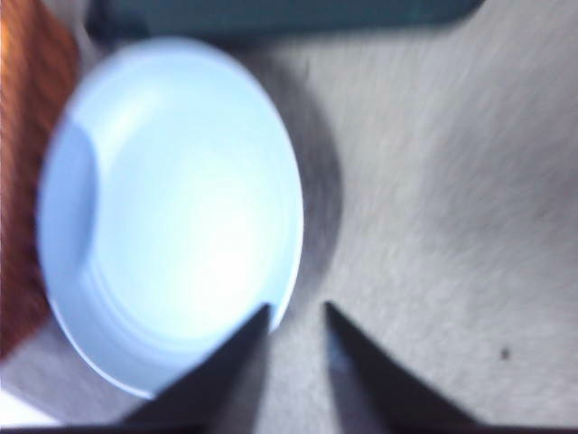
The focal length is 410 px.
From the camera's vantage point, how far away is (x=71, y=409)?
0.973ft

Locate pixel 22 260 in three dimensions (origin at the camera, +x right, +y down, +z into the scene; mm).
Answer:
(-178, 29, 266)

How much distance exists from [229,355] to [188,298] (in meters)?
0.163

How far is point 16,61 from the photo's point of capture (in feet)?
0.785

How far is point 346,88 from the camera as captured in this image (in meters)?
0.201

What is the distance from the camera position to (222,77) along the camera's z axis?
0.218 m

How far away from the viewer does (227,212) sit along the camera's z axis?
0.758ft

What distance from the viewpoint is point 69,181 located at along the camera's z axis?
0.271m

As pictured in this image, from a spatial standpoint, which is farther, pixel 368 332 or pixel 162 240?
pixel 162 240

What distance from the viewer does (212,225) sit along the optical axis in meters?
0.235

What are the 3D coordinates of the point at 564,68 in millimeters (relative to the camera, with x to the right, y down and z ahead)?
(104, -57, 159)

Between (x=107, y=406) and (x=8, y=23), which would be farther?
(x=107, y=406)

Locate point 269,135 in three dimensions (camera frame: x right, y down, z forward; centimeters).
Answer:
(-1.5, -4.3, 21.9)

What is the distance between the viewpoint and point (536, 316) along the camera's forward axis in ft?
0.532

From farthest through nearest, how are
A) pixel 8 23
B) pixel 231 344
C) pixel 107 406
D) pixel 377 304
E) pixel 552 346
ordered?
pixel 107 406
pixel 8 23
pixel 377 304
pixel 552 346
pixel 231 344

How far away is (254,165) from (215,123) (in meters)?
0.037

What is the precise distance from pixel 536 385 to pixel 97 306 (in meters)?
0.248

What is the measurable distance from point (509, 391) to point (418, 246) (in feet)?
0.223

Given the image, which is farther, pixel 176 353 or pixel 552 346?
pixel 176 353

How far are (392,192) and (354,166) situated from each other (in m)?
0.022

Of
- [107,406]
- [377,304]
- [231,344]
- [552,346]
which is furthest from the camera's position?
[107,406]

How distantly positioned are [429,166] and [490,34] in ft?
0.194

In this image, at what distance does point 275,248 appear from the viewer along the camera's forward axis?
0.216 metres
